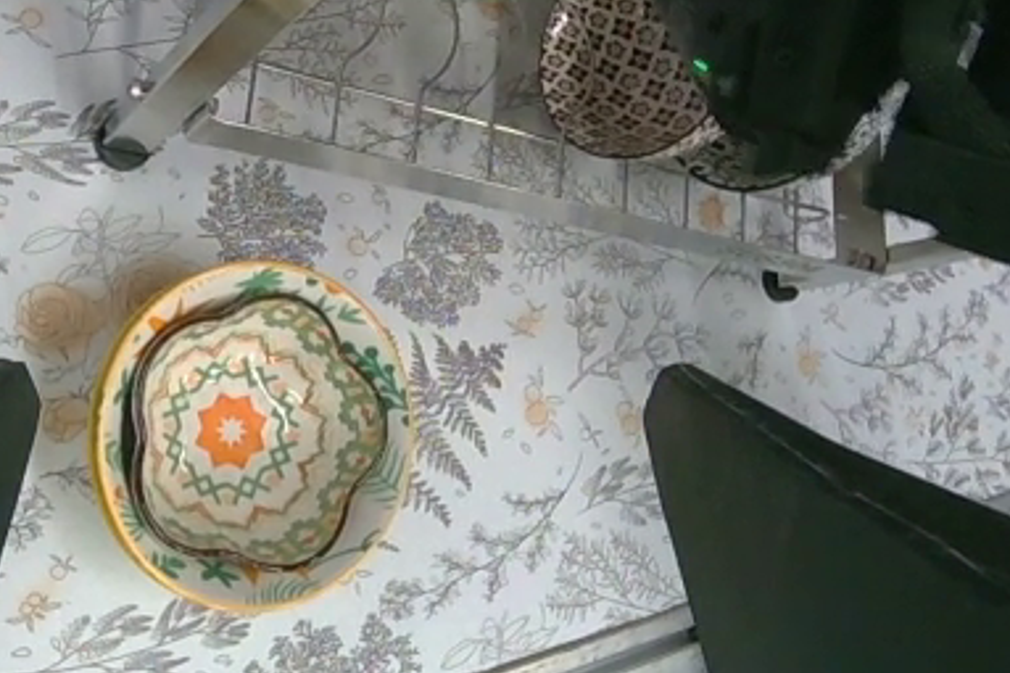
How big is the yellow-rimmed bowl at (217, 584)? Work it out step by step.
Physical size ~ 12.2 cm
Edges: (251, 262), (251, 610)
Size in pixels = 610 - 262 = 348 px
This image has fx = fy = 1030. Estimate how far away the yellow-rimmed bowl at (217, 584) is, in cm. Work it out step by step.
Distance from the camera = focal length * physical size / size in pixels = 1030 * 12.2 / 348 = 36.1 cm
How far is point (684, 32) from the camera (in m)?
0.26
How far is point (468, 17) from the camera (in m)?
0.52
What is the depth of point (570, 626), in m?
0.49
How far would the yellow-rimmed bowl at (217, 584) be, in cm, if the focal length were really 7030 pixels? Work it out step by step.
Distance from the camera = focal length * physical size / size in pixels = 7030 * 12.2 / 348 = 246.5 cm
